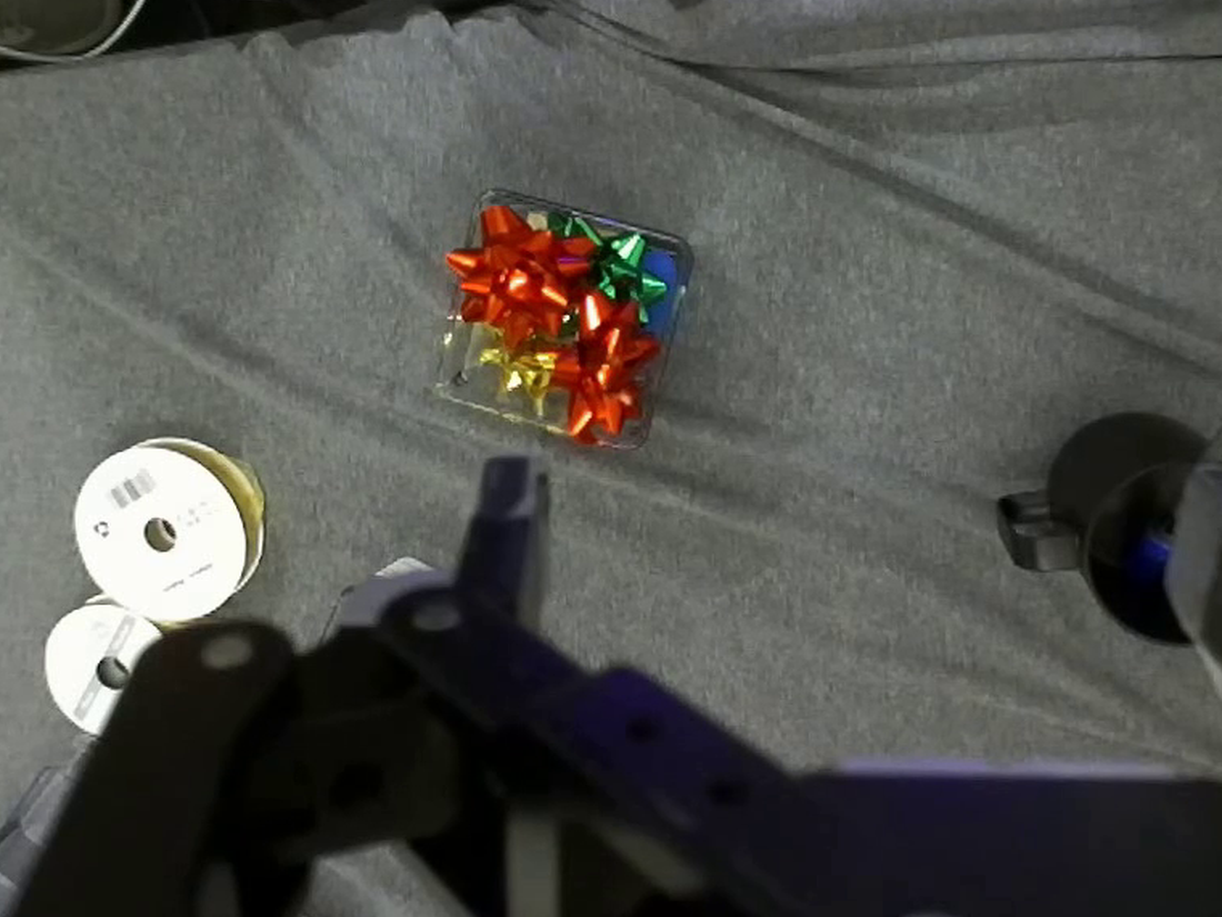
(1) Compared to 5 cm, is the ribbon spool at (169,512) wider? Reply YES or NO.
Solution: YES
